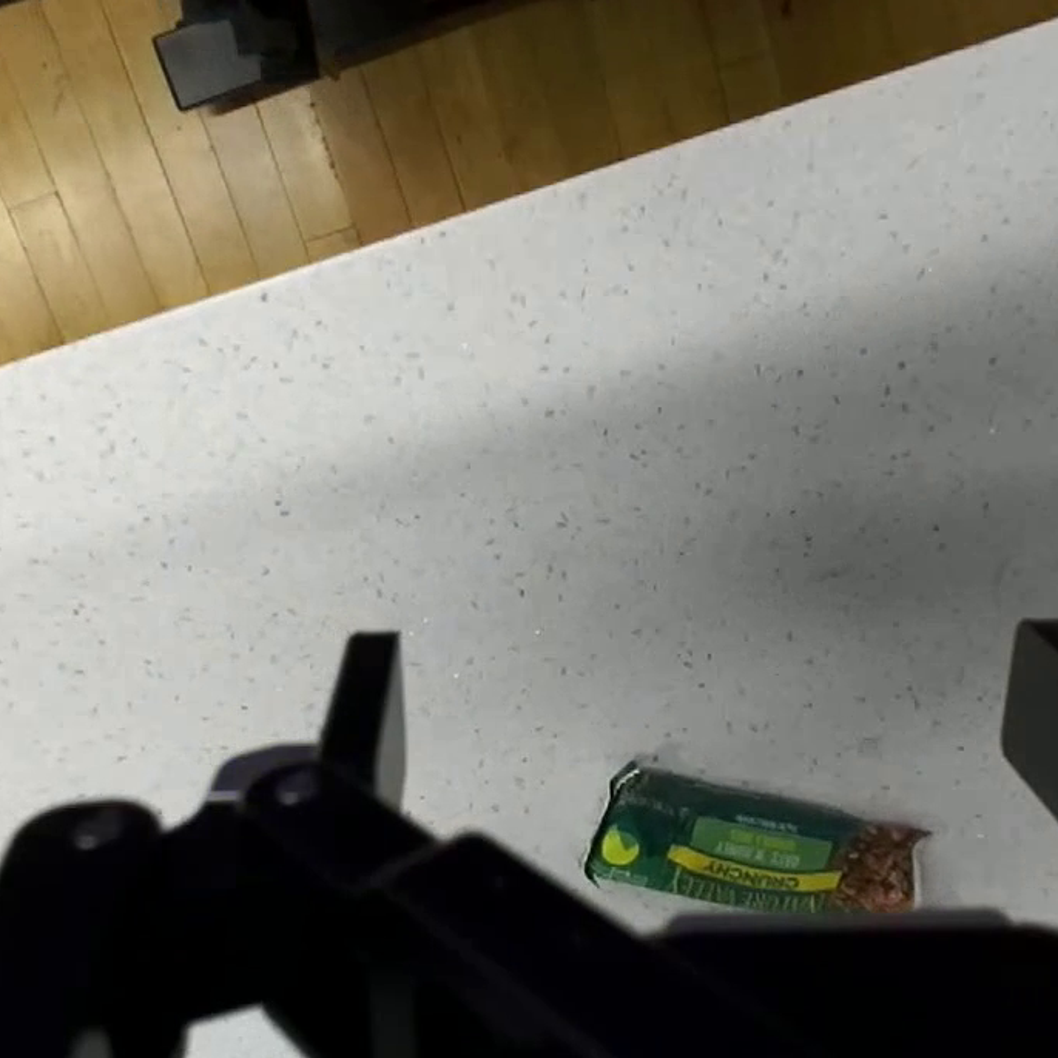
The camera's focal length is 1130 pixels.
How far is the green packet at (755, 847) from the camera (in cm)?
44.1
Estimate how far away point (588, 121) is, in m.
1.18
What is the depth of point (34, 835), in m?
0.10
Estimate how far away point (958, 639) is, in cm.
41.5
